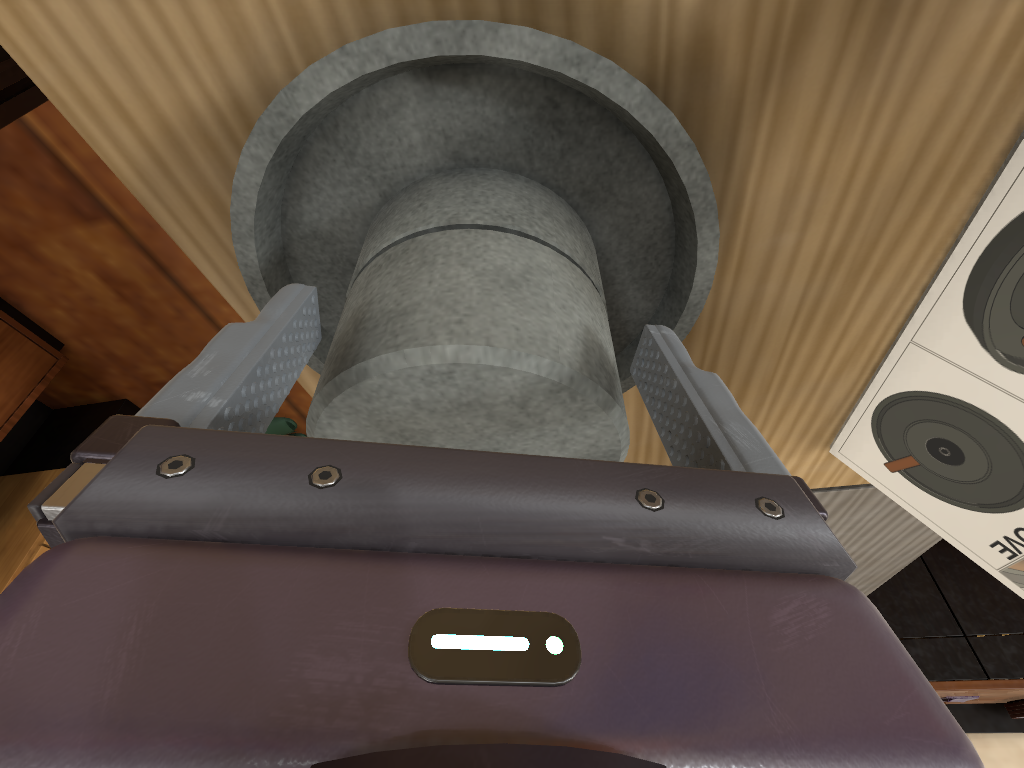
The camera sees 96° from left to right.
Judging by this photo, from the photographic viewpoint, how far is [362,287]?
0.612 ft

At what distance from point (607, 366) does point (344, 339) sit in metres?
0.097

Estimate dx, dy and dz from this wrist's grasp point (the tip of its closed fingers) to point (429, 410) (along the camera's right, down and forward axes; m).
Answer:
(-0.019, 0.028, 0.000)

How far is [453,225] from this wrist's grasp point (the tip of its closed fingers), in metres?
0.052

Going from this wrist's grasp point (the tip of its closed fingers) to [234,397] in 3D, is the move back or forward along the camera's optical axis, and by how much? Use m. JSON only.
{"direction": "back", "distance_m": 0.060}

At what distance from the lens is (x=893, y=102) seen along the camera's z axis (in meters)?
0.219

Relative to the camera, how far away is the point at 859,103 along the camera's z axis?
0.720 feet

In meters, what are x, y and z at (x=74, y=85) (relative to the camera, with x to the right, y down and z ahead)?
(-0.201, -0.137, 0.213)

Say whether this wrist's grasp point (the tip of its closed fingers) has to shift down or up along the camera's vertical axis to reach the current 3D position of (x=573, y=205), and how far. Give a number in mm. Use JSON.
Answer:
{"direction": "up", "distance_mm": 69}

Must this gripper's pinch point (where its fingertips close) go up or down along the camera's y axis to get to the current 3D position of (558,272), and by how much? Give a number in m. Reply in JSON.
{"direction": "up", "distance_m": 0.026}

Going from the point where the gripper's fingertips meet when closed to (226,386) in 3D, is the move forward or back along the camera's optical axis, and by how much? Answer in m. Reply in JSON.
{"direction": "back", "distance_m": 0.059}

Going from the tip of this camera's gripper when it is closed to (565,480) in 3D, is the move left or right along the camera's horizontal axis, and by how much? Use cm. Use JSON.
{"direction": "right", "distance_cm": 1.8}

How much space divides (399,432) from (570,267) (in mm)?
96

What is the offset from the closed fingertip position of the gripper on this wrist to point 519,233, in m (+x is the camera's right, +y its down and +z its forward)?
(0.013, -0.042, 0.026)

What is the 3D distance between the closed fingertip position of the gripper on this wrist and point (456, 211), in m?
0.059

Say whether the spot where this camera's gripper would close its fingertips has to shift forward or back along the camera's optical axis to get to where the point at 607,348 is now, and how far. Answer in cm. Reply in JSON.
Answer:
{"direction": "forward", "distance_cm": 2.2}

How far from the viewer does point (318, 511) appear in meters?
0.064

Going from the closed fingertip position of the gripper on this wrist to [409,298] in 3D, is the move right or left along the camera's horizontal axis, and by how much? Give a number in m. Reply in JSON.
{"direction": "left", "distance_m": 0.026}

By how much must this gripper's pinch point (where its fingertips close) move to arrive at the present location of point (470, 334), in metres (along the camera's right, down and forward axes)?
(-0.003, 0.003, -0.016)

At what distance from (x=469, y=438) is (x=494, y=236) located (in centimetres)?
7.9
